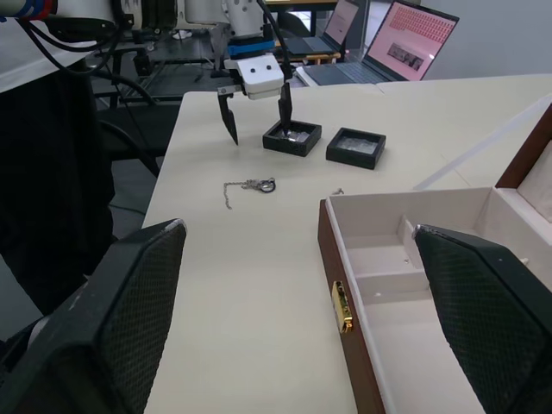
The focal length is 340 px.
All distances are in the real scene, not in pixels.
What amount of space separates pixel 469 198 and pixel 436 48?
79.2 centimetres

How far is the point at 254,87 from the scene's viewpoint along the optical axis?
40.8 cm

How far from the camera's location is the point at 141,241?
0.249 feet

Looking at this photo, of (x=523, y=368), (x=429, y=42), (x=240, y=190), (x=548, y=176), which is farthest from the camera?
(x=429, y=42)

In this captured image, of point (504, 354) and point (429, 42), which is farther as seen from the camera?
point (429, 42)

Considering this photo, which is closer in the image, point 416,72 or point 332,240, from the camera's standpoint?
point 332,240

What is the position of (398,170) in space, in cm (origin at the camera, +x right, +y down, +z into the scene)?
(16.4, -4.7, 44.9)

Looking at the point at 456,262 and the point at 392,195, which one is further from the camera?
the point at 392,195

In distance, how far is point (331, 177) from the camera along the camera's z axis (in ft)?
1.45

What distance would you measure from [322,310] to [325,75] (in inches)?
39.11

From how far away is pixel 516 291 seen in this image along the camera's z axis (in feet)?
0.21

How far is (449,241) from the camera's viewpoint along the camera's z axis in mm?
85

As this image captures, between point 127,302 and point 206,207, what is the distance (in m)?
0.34

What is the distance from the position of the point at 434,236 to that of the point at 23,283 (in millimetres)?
980

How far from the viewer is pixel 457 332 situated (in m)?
0.08

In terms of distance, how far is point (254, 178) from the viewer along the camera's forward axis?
44.4 cm

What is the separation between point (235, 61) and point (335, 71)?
800 millimetres

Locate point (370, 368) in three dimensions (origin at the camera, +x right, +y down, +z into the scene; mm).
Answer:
(56, 96, 196)

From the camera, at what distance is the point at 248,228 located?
36.6cm

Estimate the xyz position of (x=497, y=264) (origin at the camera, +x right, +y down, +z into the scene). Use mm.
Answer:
(47, 12, 71)

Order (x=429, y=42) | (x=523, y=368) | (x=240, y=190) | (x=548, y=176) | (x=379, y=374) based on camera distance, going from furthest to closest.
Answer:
1. (x=429, y=42)
2. (x=240, y=190)
3. (x=548, y=176)
4. (x=379, y=374)
5. (x=523, y=368)

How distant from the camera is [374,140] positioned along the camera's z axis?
1.612ft

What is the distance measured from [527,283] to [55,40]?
1.545 feet
